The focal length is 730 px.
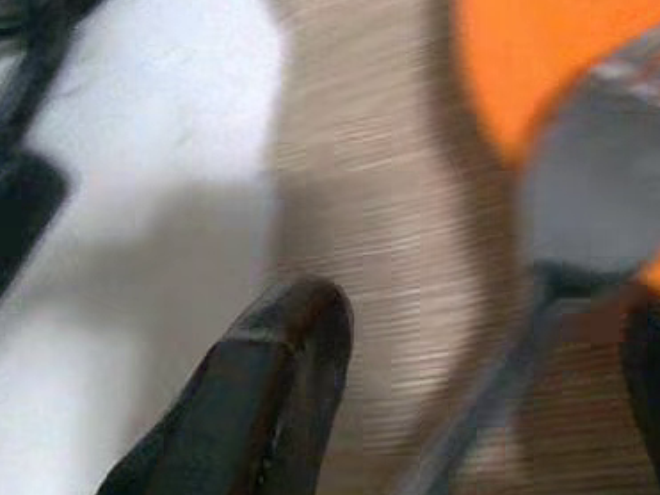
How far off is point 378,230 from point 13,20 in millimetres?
167

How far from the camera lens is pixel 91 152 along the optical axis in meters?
0.21

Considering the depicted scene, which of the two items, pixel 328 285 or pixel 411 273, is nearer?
pixel 328 285

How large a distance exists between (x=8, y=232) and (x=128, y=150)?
0.04 meters

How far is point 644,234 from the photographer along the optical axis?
89mm

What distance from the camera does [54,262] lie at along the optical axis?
0.673ft

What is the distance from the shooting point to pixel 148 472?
0.219 feet

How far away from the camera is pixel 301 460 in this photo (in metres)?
0.08

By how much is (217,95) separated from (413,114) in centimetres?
7.0

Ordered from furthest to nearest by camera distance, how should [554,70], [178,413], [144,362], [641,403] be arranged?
[144,362] → [554,70] → [641,403] → [178,413]

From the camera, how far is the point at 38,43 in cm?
24.0

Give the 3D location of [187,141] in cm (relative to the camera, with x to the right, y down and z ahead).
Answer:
(-3.6, -2.7, 19.3)

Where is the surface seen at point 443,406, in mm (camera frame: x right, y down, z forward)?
(18, 25, 113)

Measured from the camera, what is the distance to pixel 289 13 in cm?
18.1

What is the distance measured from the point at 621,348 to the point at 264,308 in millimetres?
52

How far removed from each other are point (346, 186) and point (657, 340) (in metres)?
0.07

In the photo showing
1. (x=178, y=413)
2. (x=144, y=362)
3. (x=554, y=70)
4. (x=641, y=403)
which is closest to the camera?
(x=178, y=413)

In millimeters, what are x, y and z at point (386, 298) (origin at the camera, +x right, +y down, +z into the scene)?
(10, 9, 131)

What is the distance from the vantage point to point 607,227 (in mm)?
92

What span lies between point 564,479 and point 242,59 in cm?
13.7

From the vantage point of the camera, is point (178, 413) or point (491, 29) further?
point (491, 29)

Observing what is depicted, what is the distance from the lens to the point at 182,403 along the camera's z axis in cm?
7.3

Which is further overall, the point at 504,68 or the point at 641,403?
the point at 504,68
